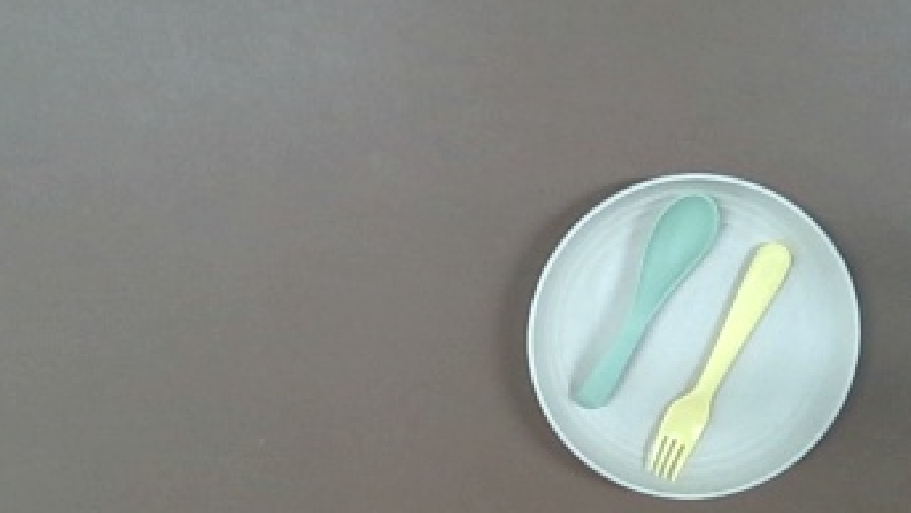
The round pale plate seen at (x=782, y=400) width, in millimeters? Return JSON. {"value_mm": 199}
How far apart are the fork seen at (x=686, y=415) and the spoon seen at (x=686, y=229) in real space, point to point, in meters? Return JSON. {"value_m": 0.116}
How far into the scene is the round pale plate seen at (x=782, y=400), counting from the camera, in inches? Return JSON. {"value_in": 25.2}
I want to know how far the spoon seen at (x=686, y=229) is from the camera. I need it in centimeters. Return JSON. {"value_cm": 61.7}
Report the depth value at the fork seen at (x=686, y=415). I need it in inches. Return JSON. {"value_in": 25.1}
